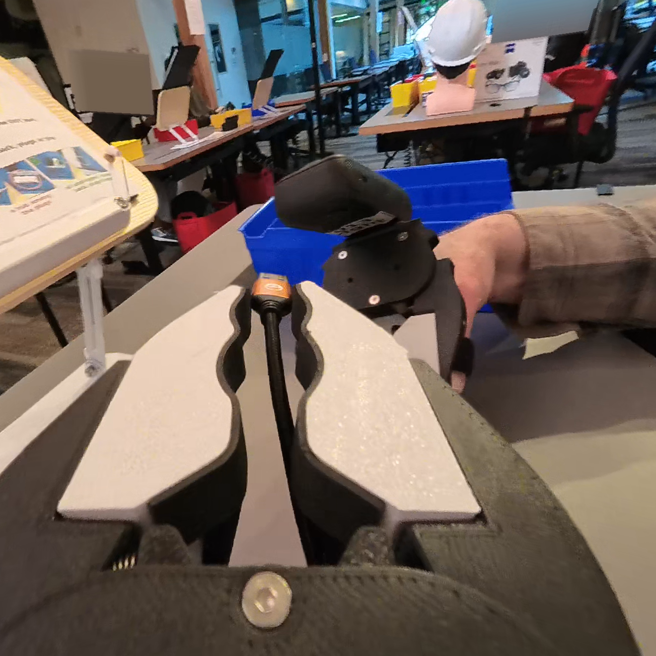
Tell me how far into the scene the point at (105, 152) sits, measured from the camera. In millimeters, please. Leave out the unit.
337

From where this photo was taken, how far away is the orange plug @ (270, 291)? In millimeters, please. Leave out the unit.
140

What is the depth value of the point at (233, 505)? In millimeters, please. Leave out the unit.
76

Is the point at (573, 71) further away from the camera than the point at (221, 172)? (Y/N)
N.

